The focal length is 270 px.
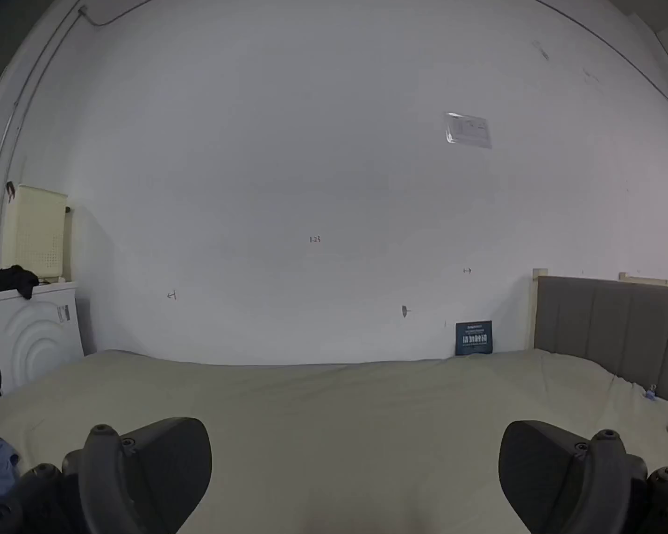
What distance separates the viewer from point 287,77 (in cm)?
103.1

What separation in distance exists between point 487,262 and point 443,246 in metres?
0.21

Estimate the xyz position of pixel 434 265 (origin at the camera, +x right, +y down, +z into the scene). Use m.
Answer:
(0.393, -0.009, 0.996)

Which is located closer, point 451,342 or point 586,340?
point 586,340

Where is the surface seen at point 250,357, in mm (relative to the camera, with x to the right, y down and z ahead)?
(-347, 361, 1007)

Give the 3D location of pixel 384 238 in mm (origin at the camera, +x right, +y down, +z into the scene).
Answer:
(191, -110, 1004)

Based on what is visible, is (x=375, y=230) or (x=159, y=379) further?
(x=375, y=230)

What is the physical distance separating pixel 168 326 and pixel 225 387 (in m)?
0.52

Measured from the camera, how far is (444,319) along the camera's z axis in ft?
3.25

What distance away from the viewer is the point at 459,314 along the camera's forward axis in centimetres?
98.8

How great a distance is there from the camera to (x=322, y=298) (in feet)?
3.30

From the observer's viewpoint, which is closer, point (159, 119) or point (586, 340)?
point (586, 340)

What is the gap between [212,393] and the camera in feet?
2.16

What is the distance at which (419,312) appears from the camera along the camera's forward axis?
3.260ft

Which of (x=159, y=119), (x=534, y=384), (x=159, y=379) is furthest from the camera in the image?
(x=159, y=119)

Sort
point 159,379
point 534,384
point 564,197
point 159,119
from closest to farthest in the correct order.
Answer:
point 534,384, point 159,379, point 564,197, point 159,119

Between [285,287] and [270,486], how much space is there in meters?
0.74

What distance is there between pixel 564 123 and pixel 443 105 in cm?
79.0

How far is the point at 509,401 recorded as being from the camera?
1.643 ft

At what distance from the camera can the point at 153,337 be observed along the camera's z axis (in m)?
1.03

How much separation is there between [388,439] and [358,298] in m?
0.60

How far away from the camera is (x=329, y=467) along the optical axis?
0.37 meters

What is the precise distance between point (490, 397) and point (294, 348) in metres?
0.72
